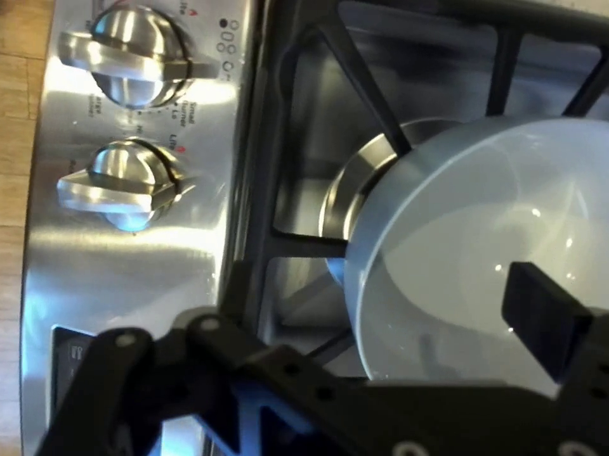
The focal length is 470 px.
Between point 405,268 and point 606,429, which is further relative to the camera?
point 405,268

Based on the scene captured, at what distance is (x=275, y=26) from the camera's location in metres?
0.236

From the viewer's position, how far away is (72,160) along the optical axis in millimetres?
272

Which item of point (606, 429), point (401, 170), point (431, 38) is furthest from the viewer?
point (431, 38)

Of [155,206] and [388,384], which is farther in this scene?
[155,206]

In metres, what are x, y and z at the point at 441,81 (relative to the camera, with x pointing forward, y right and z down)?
(0.327, 0.095, -0.102)

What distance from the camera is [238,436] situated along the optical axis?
10.1cm

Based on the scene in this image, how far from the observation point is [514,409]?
9.0 centimetres

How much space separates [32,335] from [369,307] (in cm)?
23.5

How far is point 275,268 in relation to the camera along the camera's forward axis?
1.168 ft

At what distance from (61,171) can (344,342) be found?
21.0 centimetres

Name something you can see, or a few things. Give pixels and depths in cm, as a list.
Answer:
- bowl (471, 253): 29.6 cm

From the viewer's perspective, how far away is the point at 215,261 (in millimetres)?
282

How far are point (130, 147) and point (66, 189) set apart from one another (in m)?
0.040

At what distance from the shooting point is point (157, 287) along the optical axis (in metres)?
0.293

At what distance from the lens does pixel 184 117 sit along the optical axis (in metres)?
0.253

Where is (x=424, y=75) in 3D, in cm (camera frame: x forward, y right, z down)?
(32.4, 8.3, -10.5)

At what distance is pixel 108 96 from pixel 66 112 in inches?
1.43
